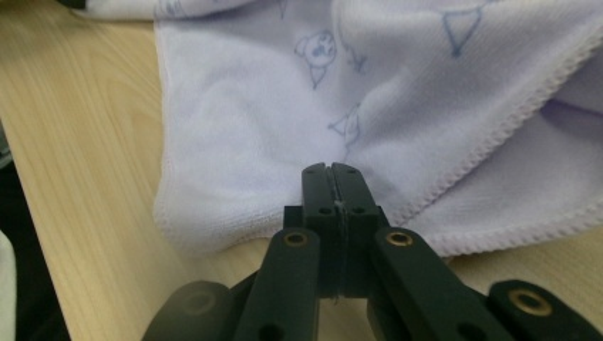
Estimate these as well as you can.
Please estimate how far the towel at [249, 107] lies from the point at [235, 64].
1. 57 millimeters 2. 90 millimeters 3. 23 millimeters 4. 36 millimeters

4.

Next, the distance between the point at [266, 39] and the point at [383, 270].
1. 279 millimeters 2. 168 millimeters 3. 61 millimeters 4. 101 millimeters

2.

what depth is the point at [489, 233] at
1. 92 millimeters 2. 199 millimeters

1.

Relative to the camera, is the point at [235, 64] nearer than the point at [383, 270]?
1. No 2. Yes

1.

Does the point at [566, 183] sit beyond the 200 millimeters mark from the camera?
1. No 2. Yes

1.

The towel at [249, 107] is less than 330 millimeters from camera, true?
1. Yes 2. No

1.

